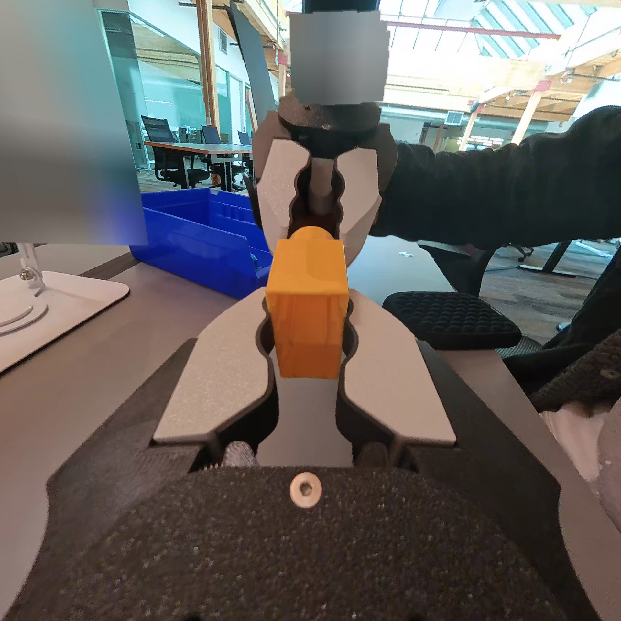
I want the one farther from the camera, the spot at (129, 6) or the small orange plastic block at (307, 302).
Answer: The spot at (129, 6) is further away.
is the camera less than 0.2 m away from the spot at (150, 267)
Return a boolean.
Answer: False
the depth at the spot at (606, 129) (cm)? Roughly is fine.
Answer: It's about 26 cm away.
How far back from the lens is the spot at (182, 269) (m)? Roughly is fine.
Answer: Approximately 0.41 m.
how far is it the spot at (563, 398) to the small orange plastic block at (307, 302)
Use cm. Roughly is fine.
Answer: The distance is about 32 cm.
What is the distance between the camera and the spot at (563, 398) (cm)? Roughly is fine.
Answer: The camera is 26 cm from the spot at (563, 398).
